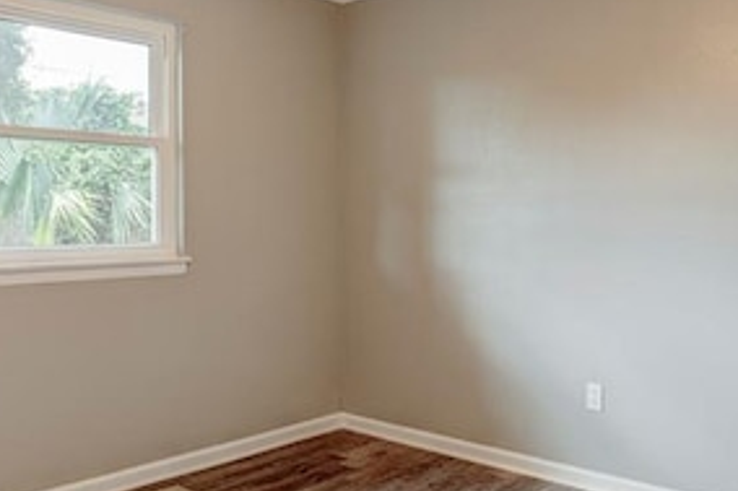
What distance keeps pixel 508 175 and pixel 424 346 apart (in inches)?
41.2

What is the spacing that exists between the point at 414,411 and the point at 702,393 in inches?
61.5

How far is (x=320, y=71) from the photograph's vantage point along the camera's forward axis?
14.6 ft

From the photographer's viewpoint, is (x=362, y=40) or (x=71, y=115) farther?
(x=362, y=40)

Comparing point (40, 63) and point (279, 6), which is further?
point (279, 6)

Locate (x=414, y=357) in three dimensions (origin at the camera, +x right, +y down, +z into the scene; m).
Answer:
(0.25, 0.61, 4.27)

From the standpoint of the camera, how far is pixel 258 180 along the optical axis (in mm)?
4142

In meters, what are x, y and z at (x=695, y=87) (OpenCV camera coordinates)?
(1.36, -0.67, 3.24)

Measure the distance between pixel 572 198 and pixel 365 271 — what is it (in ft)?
4.45

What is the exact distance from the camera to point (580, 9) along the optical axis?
3.56 m

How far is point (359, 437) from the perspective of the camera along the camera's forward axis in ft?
14.6

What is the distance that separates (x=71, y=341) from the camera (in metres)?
3.39

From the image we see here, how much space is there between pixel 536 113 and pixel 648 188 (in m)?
0.66

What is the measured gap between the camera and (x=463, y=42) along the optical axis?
399 centimetres

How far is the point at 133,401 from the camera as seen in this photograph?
3611 millimetres

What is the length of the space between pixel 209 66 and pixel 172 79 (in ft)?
0.73

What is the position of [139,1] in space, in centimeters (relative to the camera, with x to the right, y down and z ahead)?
(-107, -114, 357)

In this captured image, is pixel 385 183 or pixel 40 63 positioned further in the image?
pixel 385 183

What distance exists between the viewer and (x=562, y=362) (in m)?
3.67

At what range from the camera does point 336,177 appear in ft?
15.0

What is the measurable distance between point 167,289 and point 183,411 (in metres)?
0.60
